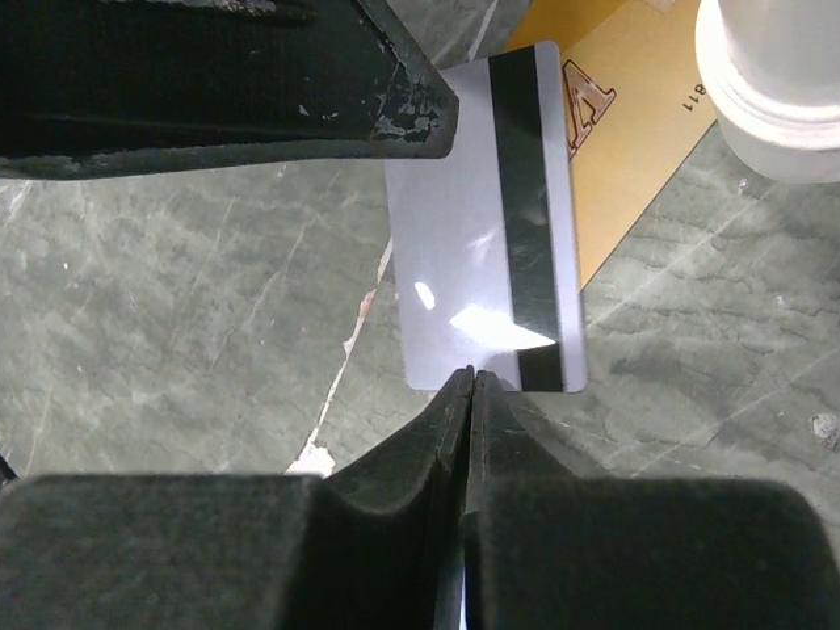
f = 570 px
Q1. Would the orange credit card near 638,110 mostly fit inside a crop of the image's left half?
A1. No

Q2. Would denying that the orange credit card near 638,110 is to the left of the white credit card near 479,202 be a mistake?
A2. No

